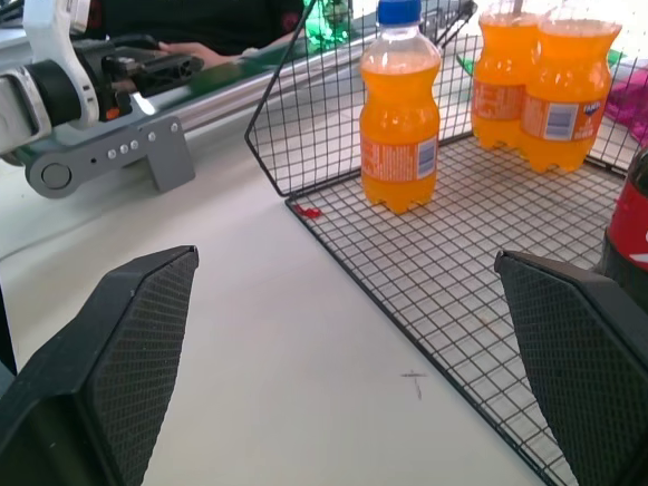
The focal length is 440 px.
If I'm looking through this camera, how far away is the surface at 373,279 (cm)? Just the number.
30.4
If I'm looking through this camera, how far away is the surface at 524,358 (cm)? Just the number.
9.1
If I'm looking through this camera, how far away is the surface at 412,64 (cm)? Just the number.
29.9
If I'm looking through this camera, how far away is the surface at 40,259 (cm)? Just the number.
36.3
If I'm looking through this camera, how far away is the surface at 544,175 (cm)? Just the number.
38.4
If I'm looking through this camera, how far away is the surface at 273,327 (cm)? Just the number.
27.9
